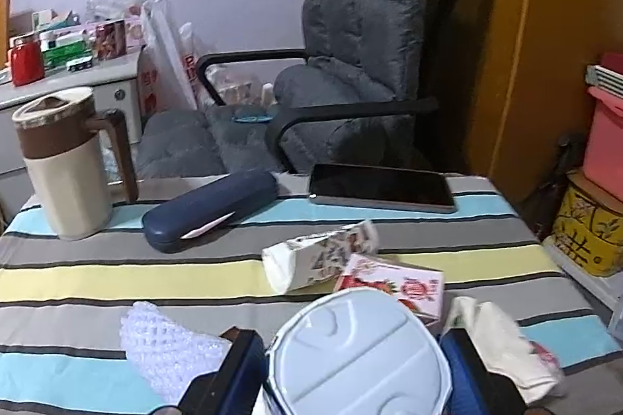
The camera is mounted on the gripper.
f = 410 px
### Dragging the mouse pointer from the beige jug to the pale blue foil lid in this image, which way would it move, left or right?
Right

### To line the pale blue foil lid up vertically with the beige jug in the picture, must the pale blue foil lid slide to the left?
Yes

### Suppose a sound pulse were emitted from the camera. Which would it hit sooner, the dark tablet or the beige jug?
The beige jug

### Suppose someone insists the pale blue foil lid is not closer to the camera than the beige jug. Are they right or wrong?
Wrong

